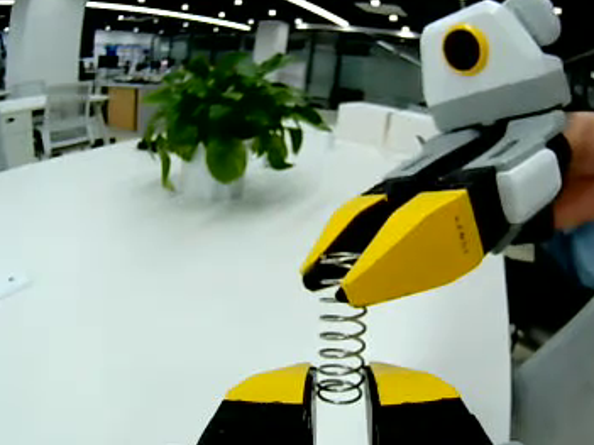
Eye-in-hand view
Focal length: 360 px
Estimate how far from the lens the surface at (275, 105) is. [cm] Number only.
62.9
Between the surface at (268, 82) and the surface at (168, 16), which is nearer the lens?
surface at (268, 82)
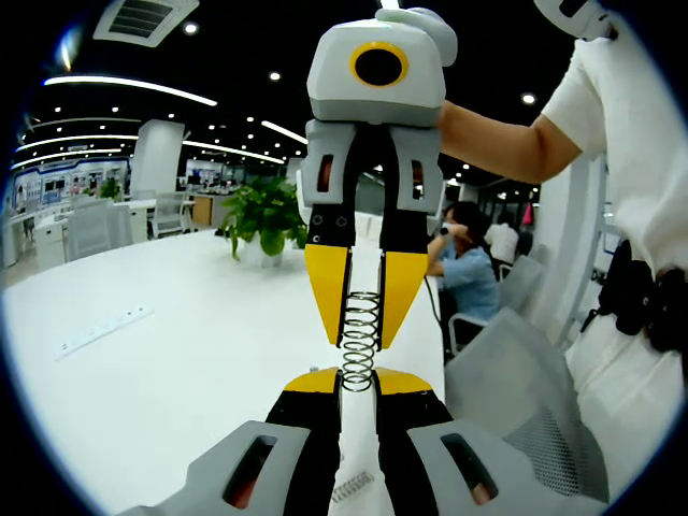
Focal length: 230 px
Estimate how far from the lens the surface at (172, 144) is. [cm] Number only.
357.2
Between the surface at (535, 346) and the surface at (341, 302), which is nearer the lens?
surface at (341, 302)
